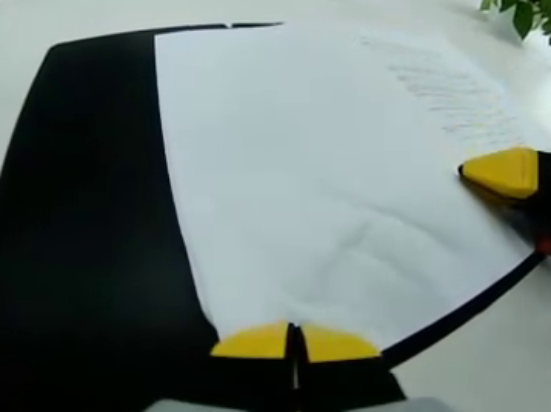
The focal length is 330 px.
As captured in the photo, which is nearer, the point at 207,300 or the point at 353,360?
the point at 353,360

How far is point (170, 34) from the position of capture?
0.26 metres

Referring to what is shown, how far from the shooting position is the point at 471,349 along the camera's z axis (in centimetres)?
13.0

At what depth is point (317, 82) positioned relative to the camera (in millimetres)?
238

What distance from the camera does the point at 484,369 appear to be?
12.3 cm

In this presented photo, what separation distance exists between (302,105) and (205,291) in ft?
0.47

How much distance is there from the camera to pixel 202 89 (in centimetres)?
21.4

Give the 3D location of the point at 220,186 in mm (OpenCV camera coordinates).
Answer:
(-28, -10, 165)

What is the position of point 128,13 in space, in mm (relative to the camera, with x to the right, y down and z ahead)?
(-171, -213, 292)

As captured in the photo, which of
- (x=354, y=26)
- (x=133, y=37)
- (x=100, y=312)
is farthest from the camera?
(x=354, y=26)

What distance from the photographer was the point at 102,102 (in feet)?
0.64

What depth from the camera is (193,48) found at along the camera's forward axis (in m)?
0.25

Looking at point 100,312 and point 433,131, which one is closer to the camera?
point 100,312

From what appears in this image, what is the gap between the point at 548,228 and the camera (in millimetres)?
155

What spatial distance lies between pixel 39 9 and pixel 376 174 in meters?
0.47

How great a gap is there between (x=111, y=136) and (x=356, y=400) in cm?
18.4

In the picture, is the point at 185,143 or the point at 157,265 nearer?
the point at 157,265

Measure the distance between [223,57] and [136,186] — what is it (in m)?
0.14

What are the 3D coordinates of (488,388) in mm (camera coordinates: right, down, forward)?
(103, 95, 117)

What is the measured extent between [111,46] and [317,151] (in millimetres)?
213

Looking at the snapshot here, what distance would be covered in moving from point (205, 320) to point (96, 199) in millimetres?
84

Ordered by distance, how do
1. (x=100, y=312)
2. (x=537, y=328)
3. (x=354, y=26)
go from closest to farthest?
(x=100, y=312) → (x=537, y=328) → (x=354, y=26)

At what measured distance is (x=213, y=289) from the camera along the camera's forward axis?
0.13 metres
